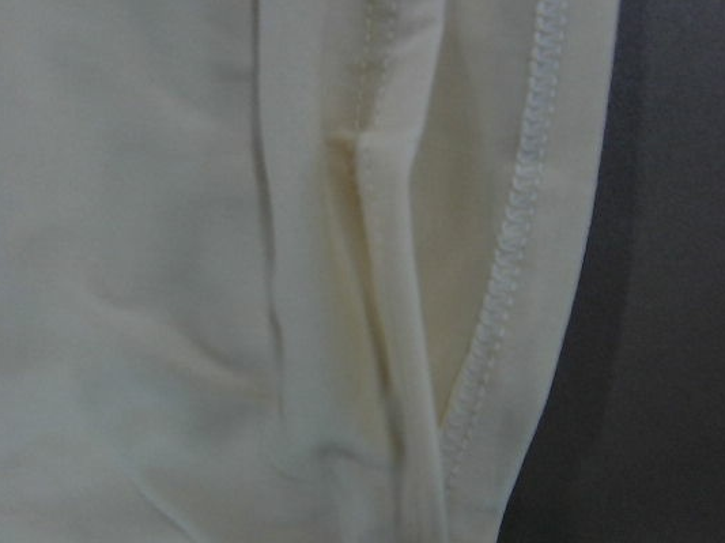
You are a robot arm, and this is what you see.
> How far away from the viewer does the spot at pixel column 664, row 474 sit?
15.2 centimetres
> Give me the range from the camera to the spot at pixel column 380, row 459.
15.2 centimetres
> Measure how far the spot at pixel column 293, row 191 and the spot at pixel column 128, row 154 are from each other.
4.4 centimetres
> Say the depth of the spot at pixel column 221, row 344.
15.9 centimetres
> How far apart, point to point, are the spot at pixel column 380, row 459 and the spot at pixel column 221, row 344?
4.9 centimetres
